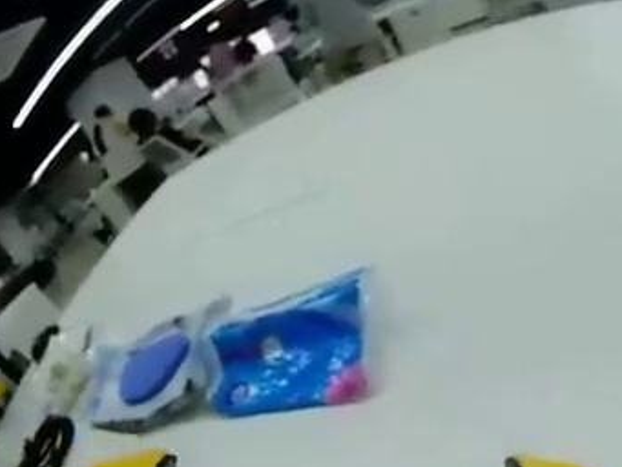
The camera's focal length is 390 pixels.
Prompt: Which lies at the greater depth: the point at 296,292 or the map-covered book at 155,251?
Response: Map-covered book not found.

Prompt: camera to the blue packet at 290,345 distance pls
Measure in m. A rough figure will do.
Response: 0.27 m.

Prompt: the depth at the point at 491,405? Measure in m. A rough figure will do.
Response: 0.17 m.

